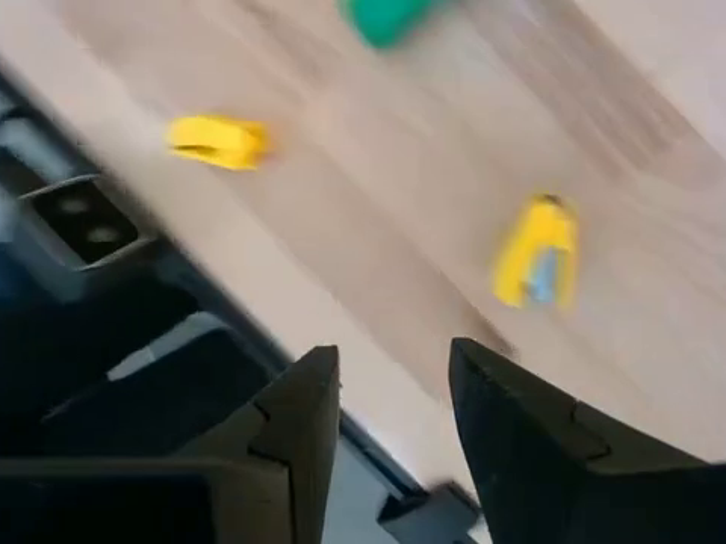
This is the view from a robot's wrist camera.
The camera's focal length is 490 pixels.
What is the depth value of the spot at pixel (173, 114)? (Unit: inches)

I'd estimate 8.5 inches.

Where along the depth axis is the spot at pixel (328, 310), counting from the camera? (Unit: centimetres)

Depth: 23.0 centimetres.

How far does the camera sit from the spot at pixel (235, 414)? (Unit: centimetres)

7.0 centimetres from the camera.

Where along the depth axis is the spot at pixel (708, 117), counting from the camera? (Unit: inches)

The depth is 5.9 inches.

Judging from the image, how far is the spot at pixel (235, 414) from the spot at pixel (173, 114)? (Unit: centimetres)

18.6 centimetres or so.

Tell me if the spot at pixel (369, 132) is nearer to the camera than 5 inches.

no

